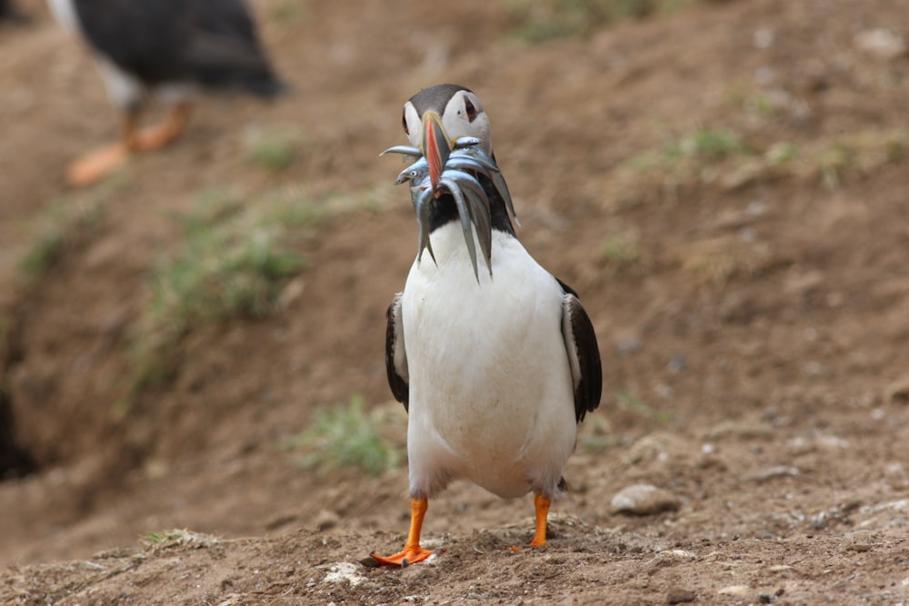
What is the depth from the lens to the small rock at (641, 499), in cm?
909.4
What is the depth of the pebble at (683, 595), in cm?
591.0
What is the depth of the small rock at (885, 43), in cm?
1580.5
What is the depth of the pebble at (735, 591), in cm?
595.3
